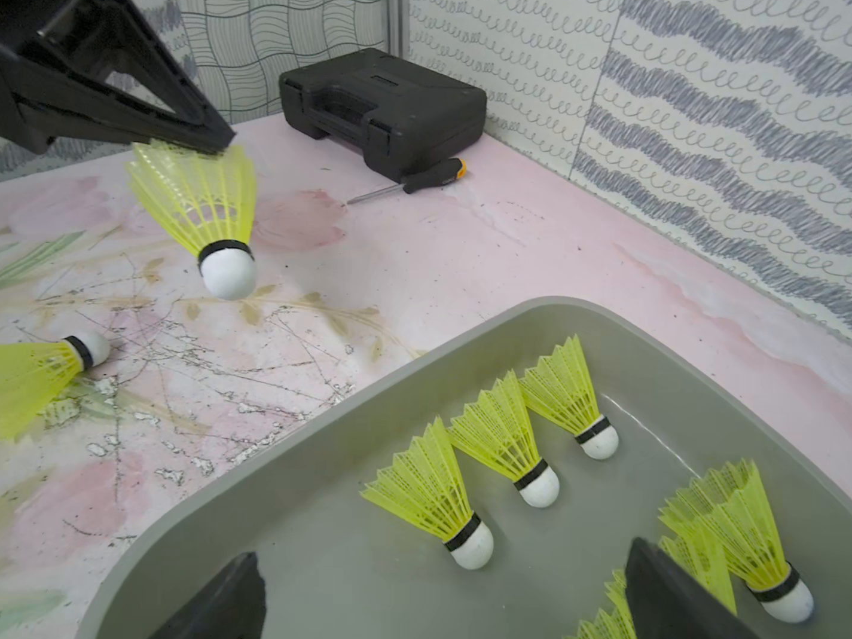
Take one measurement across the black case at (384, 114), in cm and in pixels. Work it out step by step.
True size: about 26.4 cm
Edges: (281, 76), (467, 146)
Size in the image = sqrt((467 - 281)^2 + (146 - 76)^2) = 199 px
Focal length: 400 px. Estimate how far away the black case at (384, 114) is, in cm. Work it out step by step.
Distance = focal length * true size / size in the image = 400 * 26.4 / 199 = 53.1 cm
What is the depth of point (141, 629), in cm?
18.3
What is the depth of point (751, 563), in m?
0.228
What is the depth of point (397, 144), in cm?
47.3
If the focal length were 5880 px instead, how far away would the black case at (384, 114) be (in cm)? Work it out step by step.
Distance = focal length * true size / size in the image = 5880 * 26.4 / 199 = 780.1 cm
